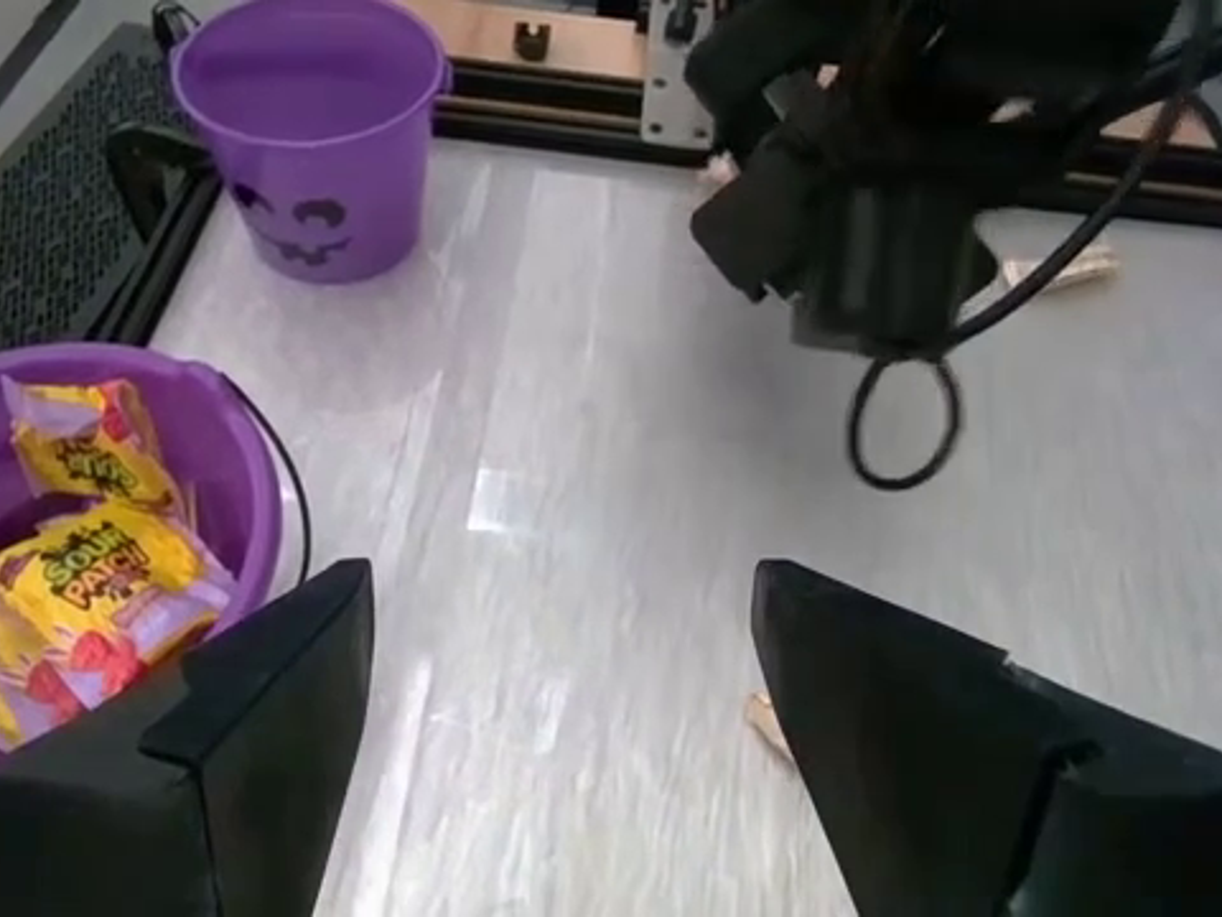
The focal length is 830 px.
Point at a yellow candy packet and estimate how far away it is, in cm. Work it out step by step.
Location: (85, 429)
Endpoints: (15, 445), (160, 448)
Size in pixels = sqrt((160 - 15)^2 + (448 - 445)^2) = 145 px
Physical size: about 6.0 cm
Depth = focal length * physical size / size in pixels = 830 * 6.0 / 145 = 34.3 cm
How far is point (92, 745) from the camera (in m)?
0.062
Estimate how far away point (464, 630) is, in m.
0.405
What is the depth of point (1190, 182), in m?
0.580
